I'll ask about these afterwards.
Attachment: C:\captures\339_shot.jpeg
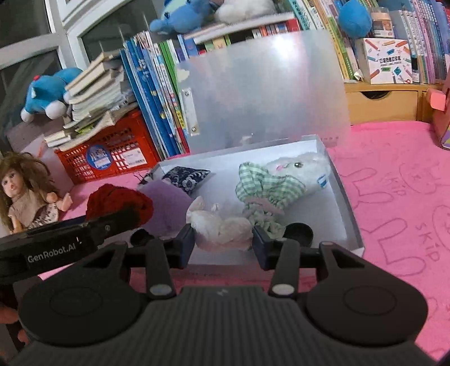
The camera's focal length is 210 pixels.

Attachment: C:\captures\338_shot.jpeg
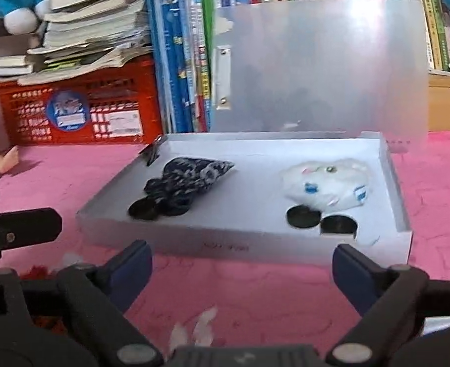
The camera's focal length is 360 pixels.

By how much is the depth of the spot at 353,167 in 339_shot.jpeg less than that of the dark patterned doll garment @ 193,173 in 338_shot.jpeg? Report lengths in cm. 13.3 cm
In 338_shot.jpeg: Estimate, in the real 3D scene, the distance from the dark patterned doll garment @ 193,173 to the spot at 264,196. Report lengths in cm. 8.0 cm
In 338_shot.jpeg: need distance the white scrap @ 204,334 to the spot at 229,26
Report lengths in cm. 43.8 cm
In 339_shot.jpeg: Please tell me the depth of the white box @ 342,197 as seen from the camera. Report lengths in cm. 19.9 cm
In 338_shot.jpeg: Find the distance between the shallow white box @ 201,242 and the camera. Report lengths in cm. 30.5 cm
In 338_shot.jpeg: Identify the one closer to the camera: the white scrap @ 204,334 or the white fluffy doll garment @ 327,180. the white scrap
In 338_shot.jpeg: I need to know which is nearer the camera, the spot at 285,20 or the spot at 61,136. the spot at 285,20
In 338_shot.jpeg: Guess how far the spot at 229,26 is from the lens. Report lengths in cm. 51.9 cm
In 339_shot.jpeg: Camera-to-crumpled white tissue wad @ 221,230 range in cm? 13.1 cm
